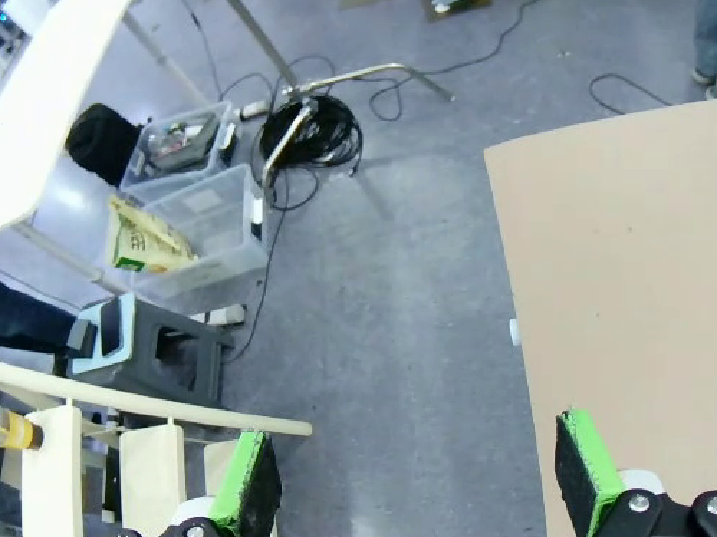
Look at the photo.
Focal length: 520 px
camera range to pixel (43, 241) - 1.2 metres
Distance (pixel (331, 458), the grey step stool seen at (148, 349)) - 0.6 metres
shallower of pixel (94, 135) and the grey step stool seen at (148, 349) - the grey step stool seen at (148, 349)
